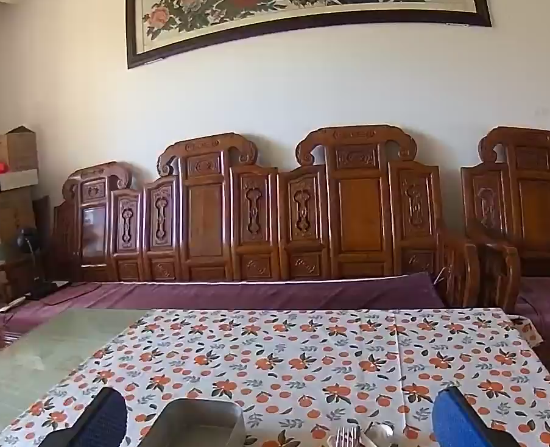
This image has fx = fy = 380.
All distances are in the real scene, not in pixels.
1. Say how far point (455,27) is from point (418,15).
approximately 0.18m
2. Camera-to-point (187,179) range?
approximately 1.80m
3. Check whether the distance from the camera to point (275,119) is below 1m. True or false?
false
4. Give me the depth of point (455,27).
approximately 1.41m
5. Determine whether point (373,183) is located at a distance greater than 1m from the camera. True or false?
true
